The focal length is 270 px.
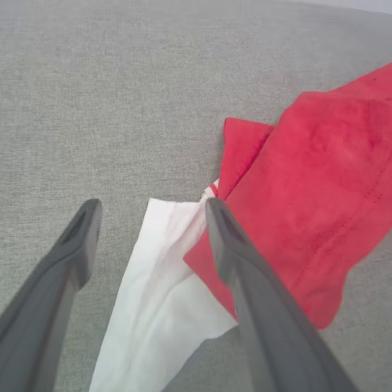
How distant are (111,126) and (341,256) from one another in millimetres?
175

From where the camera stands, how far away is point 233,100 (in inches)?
9.68

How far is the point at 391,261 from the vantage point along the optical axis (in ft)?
0.72

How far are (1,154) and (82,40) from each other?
14.9cm

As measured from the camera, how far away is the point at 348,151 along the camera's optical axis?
0.517 feet

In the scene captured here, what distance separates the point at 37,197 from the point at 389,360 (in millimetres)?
264

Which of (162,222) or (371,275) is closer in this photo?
(162,222)

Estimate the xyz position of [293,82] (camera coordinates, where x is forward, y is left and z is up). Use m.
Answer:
(0.279, -0.099, 0.117)

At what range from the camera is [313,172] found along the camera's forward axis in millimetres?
155

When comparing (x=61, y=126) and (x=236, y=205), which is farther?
(x=61, y=126)

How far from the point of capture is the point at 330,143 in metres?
0.16

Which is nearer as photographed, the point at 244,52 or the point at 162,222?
the point at 162,222

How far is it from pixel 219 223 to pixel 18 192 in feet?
0.48

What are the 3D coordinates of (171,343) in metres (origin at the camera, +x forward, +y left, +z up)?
(0.158, 0.015, -0.088)

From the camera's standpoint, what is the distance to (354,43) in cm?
35.3

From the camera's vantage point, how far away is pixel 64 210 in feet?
0.55

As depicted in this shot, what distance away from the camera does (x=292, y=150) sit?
167 millimetres

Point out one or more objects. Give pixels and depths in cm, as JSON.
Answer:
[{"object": "white sleeve", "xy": [155, 294], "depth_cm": 16.5}]
